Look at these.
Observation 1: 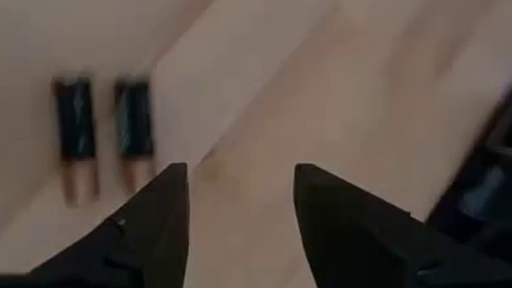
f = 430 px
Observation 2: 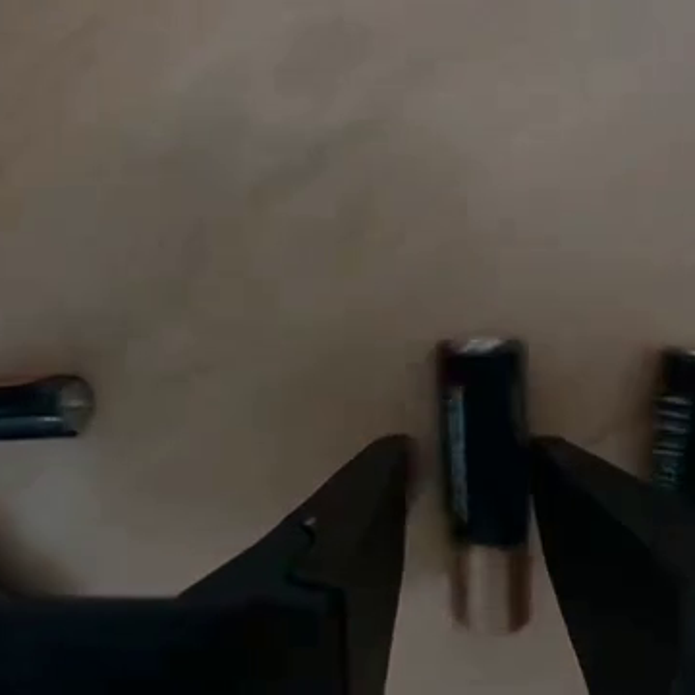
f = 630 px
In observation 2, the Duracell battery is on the right.
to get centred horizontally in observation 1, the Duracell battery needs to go right.
